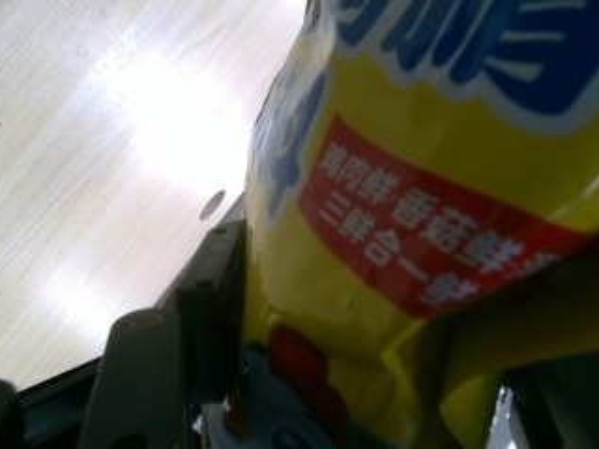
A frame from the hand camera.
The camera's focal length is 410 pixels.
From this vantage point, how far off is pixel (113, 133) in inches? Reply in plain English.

Roughly 10.2 inches.

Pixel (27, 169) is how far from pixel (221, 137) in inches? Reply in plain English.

Looks like 8.4 inches.

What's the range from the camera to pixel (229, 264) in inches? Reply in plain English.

3.5 inches.

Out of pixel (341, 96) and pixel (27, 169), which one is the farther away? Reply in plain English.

The more distant is pixel (27, 169).

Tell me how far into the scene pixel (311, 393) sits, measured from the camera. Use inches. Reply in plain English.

Pixel (311, 393) sits about 2.6 inches away.

